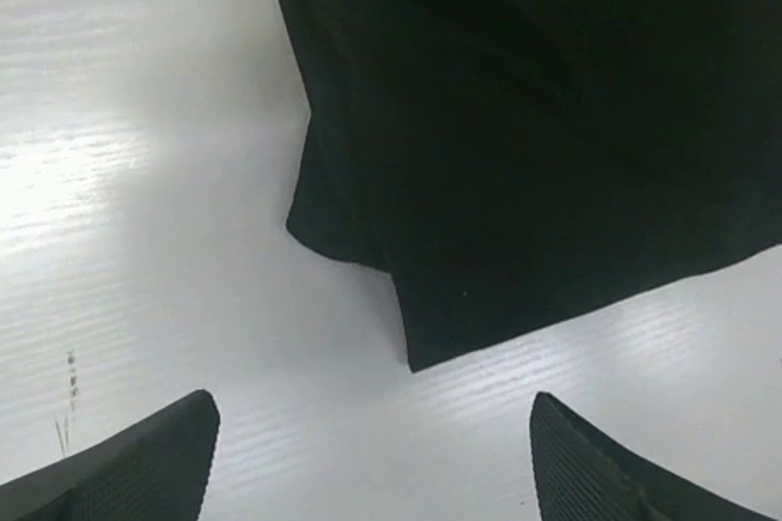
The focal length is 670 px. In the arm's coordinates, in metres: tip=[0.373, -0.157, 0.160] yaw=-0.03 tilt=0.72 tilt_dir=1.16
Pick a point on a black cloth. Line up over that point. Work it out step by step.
Black cloth: pixel (564, 103)
Where the gripper would land: (275, 294)
Error right in the picture ≈ 0.108 m
Error up in the picture ≈ 0.077 m
Picture right, in the arm's axes = (cos(yaw), sin(yaw)) = (cos(-0.03), sin(-0.03)) = (1.000, -0.030)
Picture up, in the arm's axes = (-sin(yaw), cos(yaw)) = (0.030, 1.000)
Move = error right × picture right + error up × picture up = 0.108 × (1.000, -0.030) + 0.077 × (0.030, 1.000) = (0.110, 0.074) m
Target = tip + move = (0.373, -0.157) + (0.110, 0.074) = (0.483, -0.083) m
Length of the move = √(0.110² + 0.074²) = 0.133 m
Lined up before moving (within 0.02 m)? 0.133 ≥ 0.02, so no
